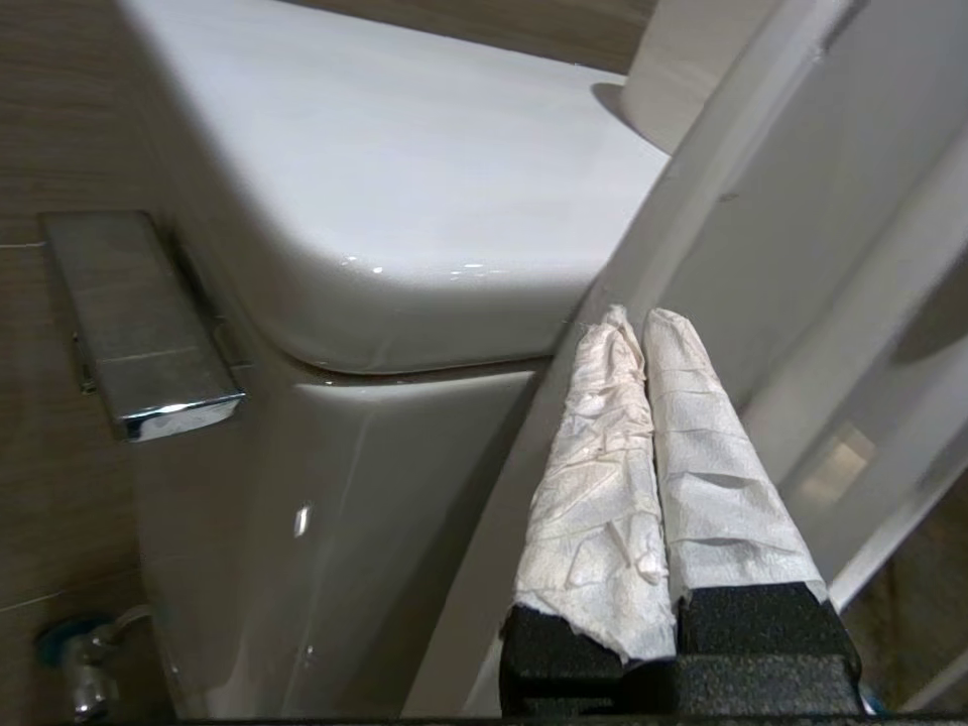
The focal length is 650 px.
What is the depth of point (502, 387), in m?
0.18
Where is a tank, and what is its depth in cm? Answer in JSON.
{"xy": [383, 202], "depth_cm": 15.3}
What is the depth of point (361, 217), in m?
0.14
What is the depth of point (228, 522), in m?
0.20
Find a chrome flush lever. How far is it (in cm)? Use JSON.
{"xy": [140, 324], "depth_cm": 15.3}
